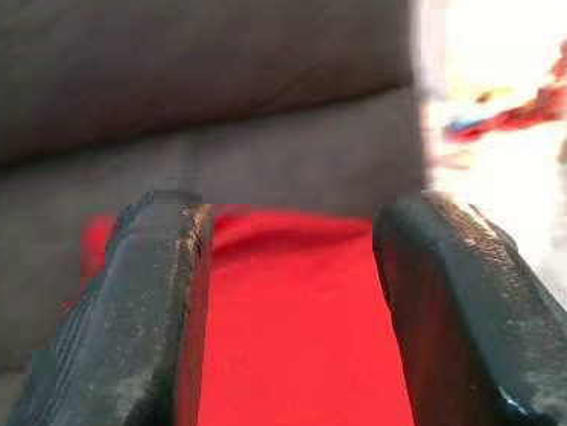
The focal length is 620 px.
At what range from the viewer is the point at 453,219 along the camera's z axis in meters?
0.08

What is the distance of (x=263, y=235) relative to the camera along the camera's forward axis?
0.59m

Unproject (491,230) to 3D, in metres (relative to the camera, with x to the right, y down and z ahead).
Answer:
(0.026, 0.002, 0.078)

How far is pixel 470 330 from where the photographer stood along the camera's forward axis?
65mm

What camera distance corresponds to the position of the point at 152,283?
67 mm

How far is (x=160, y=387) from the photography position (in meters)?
0.06

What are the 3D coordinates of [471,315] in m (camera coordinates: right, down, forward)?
(0.019, 0.010, 0.066)

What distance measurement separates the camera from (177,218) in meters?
0.08

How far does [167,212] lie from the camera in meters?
0.08

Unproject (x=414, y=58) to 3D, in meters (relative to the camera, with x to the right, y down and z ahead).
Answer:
(0.151, -0.179, 0.714)

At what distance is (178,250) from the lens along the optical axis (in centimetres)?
7.2

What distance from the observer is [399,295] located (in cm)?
9.1

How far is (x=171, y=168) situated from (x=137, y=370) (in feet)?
1.81

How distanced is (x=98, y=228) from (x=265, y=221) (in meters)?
0.16
